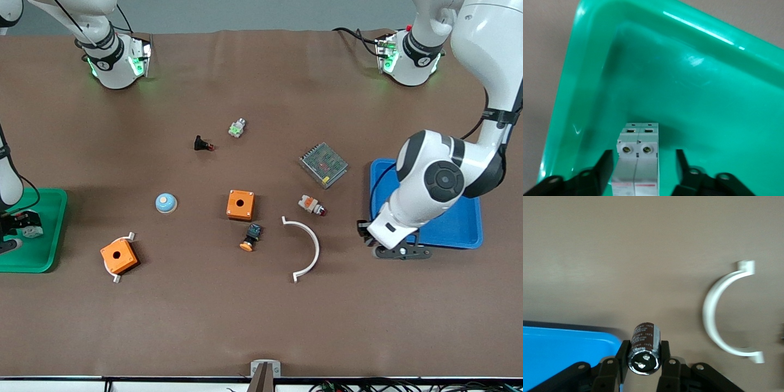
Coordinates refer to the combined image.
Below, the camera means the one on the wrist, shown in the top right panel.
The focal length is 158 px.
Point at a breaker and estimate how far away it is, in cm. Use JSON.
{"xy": [637, 159], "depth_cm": 13.4}
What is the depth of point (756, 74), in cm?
15.1
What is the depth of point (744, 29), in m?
0.143
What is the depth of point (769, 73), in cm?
13.9
